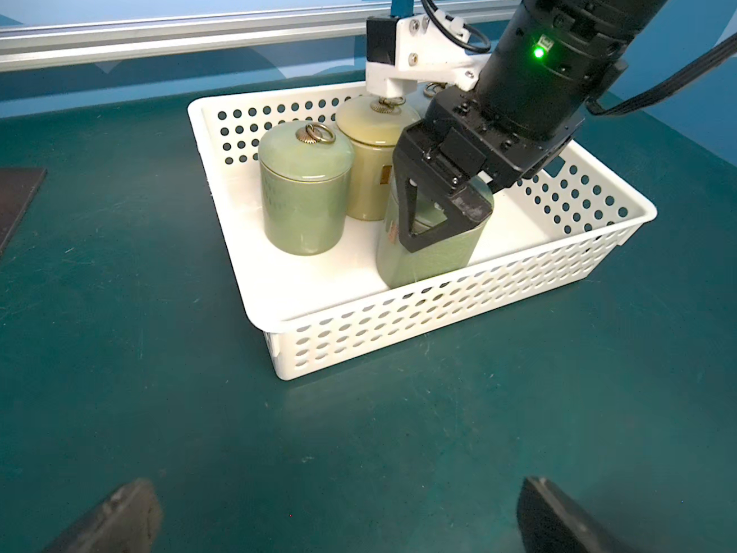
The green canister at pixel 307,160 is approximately 0.071 m in width.
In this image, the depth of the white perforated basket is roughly 0.382 m.
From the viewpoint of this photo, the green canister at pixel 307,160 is 0.290 m away.
